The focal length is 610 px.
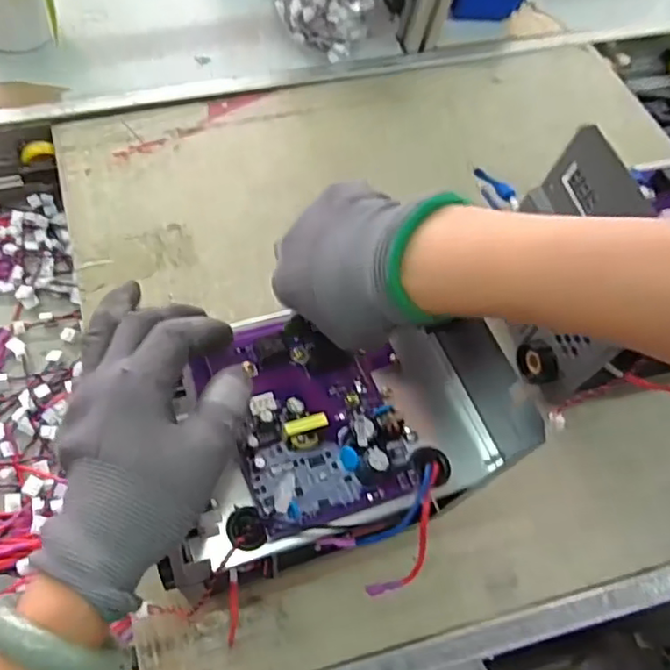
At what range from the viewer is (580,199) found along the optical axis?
0.502m

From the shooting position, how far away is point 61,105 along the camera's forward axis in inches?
26.25

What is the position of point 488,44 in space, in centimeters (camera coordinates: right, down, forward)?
(18.6, -37.0, 82.4)

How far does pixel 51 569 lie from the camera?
0.252 m

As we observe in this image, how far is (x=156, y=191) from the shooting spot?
63.3 cm

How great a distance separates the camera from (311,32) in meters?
0.757

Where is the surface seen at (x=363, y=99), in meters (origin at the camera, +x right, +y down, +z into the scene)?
(0.028, -0.284, 0.756)

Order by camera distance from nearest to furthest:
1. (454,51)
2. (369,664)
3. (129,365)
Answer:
(129,365), (369,664), (454,51)

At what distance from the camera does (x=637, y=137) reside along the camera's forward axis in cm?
77.5

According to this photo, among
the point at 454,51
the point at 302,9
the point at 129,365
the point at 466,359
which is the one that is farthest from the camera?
the point at 454,51

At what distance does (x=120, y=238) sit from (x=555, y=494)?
0.463 meters

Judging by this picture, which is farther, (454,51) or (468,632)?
(454,51)

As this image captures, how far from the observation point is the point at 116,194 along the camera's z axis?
2.044 ft

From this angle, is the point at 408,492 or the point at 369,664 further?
the point at 369,664

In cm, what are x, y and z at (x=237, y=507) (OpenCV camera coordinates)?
(-6.1, 10.3, 36.4)

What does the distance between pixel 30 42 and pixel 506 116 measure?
0.571 metres

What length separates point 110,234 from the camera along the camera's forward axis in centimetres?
59.6

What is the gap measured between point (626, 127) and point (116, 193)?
0.589 m

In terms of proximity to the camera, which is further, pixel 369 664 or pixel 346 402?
pixel 369 664

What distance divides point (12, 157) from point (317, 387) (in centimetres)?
53.0

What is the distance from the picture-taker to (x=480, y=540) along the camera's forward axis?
524mm

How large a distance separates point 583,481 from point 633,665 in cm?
38.8

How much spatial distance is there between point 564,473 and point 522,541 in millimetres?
76
